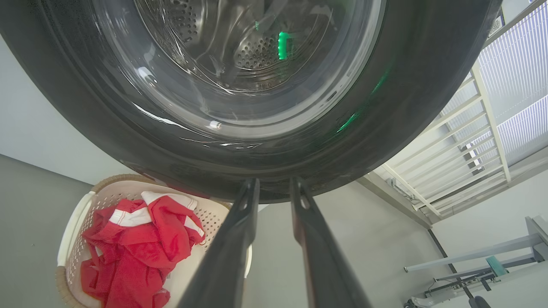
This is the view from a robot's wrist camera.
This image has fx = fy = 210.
depth of pixel (94,262):
0.351 metres
pixel (213,220) depth:
0.481 metres
pixel (130,182) distance to camera:
0.379 metres
3D distance between pixel (107,176) and pixel (130,182):
0.063 metres
depth order pixel (107,176) vs pixel (103,251) - farther:
Pixel (107,176)
estimated depth of pixel (42,199):
0.389 metres
camera range to pixel (160,265):
0.349 metres
